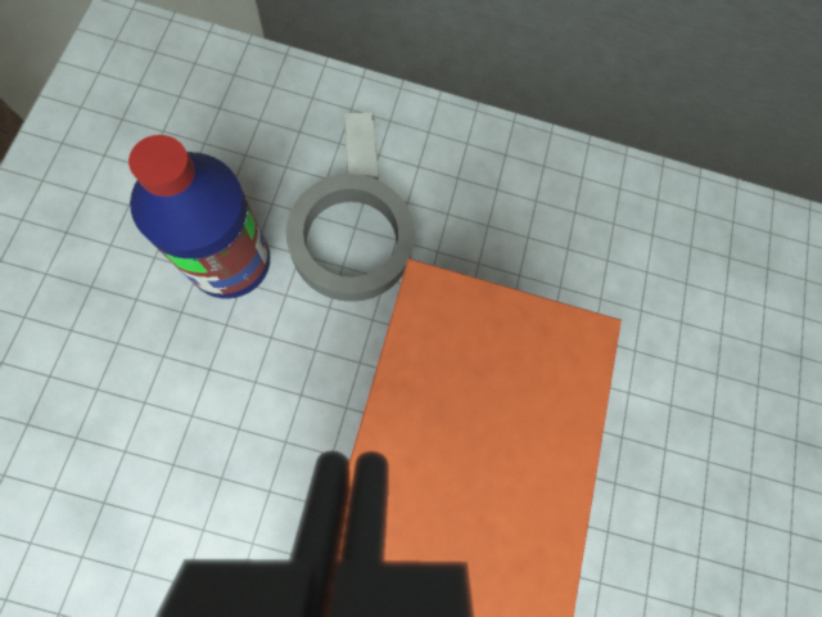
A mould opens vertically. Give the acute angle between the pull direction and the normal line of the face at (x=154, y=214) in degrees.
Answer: 56
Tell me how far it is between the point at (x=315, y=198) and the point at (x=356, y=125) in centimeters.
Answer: 8.7
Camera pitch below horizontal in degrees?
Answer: 74
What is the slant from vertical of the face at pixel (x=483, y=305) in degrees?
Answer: 90
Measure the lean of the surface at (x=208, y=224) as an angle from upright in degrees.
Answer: 33
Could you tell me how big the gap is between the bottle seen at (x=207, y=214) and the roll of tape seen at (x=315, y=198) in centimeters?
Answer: 1.6
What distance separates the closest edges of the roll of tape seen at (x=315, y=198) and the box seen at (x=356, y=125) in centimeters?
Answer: 0.6
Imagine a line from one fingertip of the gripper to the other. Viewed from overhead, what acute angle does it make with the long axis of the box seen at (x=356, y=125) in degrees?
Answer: 84
